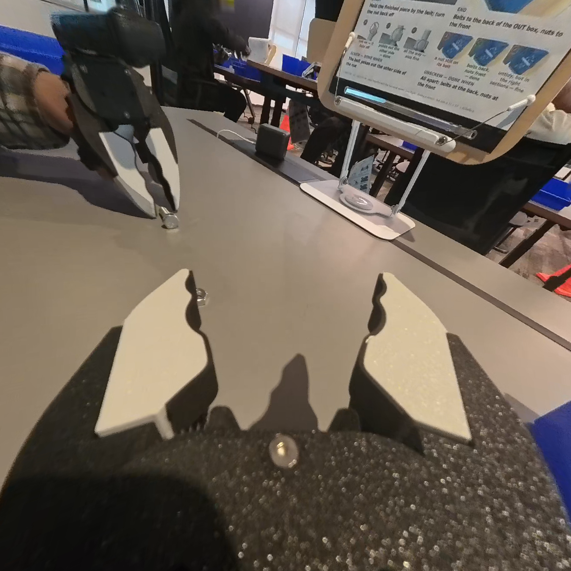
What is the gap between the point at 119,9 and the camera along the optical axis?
7.02 inches

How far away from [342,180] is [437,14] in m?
0.262

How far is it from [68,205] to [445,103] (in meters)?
0.507

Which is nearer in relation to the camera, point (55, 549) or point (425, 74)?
point (55, 549)

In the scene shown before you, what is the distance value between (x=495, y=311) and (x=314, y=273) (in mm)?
273

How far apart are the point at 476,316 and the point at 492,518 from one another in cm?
35.6

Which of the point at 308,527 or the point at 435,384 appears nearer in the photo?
the point at 308,527

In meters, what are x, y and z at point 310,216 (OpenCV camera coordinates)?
(0.044, -0.121, 0.420)

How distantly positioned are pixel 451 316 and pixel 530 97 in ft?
0.902

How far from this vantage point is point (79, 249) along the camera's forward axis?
23.5 cm

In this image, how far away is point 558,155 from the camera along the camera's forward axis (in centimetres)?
76.4

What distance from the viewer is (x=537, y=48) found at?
10.89 inches

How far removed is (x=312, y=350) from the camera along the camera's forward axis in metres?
0.217

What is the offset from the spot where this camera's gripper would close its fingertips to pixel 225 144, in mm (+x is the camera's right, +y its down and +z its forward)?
(-150, -343, 456)

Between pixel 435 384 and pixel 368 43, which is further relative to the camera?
pixel 368 43

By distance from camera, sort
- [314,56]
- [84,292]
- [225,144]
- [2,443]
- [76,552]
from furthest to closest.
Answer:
[314,56] → [225,144] → [84,292] → [2,443] → [76,552]

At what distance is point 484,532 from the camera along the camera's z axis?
0.040 m

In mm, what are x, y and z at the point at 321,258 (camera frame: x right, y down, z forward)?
(50, -37, 333)

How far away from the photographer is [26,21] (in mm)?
3025

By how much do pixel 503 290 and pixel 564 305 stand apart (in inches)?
4.95

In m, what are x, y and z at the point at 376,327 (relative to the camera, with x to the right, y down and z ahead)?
(0.037, 0.017, 0.097)

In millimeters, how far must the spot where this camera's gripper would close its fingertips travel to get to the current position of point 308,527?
115

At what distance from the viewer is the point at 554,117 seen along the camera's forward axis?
0.744m

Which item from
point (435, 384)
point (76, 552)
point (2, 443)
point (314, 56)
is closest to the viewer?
point (76, 552)

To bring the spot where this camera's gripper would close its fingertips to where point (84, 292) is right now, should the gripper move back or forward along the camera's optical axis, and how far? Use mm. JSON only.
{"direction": "forward", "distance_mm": 59}

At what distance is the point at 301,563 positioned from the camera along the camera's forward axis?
36 millimetres

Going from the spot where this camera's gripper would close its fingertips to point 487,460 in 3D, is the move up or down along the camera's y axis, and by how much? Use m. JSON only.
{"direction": "down", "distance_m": 0.047}
